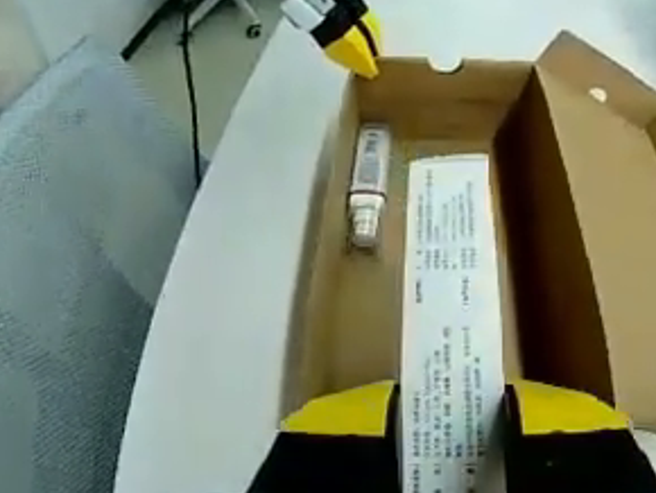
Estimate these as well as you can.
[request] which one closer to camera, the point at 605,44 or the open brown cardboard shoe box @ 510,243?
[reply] open brown cardboard shoe box @ 510,243
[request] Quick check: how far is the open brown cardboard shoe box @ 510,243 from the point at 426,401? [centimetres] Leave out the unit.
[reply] 26.8
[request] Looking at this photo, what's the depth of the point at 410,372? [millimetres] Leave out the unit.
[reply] 119
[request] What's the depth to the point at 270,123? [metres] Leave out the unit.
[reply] 0.466
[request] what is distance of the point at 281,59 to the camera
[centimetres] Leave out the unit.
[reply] 52.7
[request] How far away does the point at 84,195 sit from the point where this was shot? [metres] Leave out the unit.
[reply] 0.356
